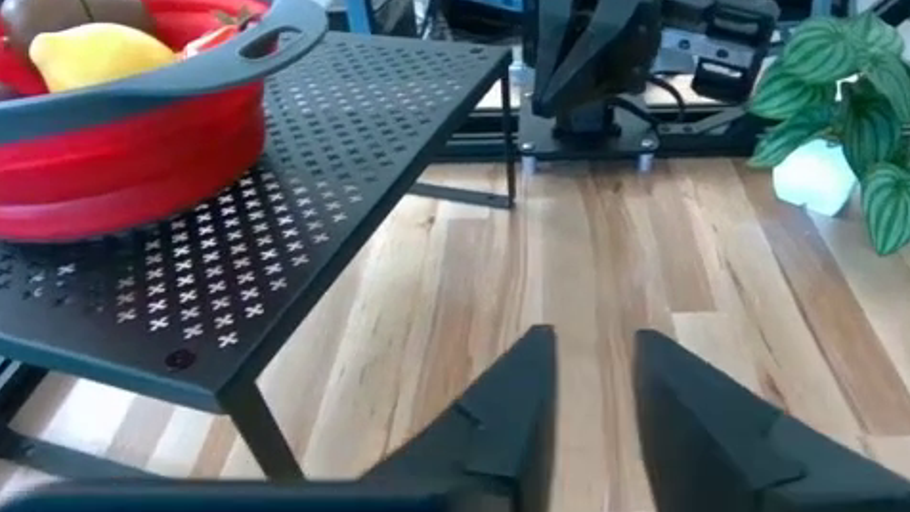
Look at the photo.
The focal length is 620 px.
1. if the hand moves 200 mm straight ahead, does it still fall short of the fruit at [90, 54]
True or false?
false
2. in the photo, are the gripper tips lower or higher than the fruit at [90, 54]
lower
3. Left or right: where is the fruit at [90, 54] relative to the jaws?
left
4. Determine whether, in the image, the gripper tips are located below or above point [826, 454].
above
